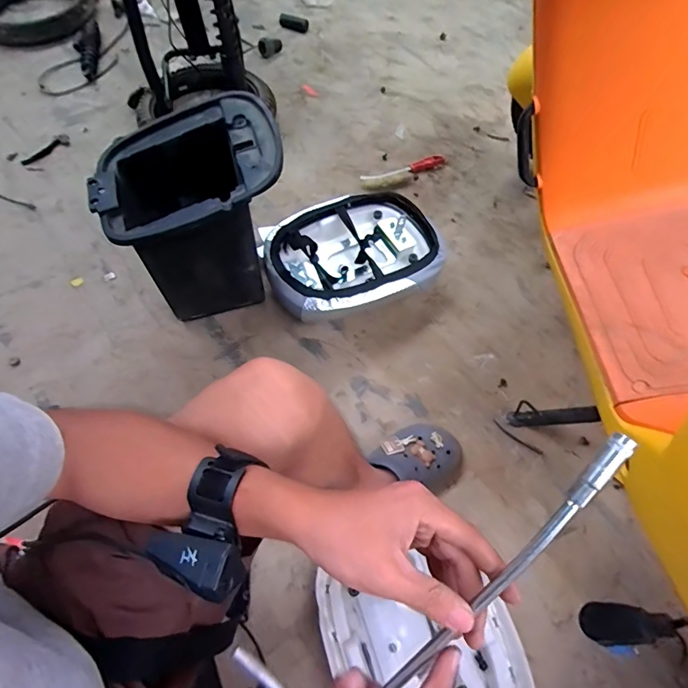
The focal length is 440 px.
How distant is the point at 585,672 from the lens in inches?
25.99

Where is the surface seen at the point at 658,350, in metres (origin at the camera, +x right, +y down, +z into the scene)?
(0.440, 0.009, 0.616)

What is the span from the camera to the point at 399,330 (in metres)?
0.918

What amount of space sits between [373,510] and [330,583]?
1.604ft

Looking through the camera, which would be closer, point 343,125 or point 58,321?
point 58,321

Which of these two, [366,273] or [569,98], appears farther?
[366,273]

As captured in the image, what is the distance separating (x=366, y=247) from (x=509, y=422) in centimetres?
43.8

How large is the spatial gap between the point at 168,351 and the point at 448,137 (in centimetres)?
93.9

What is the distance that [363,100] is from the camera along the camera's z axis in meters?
1.227

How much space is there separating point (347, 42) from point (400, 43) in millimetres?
169

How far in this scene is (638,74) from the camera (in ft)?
2.090

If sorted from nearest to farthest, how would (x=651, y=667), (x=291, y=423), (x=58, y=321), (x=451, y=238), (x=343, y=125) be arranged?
(x=291, y=423) < (x=651, y=667) < (x=58, y=321) < (x=451, y=238) < (x=343, y=125)

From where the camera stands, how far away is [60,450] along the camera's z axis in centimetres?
32.6

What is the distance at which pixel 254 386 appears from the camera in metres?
0.388

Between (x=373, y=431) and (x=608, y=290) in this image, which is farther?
(x=373, y=431)

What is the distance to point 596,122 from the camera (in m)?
0.686

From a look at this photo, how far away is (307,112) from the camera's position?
1.212 metres

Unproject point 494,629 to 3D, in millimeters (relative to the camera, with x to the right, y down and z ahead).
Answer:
(224, 426, 656)

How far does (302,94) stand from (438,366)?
0.863 metres

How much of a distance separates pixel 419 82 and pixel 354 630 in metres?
1.365

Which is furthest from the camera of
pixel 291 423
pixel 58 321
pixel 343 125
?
pixel 343 125

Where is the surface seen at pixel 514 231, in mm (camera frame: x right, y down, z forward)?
(402, -267, 1040)

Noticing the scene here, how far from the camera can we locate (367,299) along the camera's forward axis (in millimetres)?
834
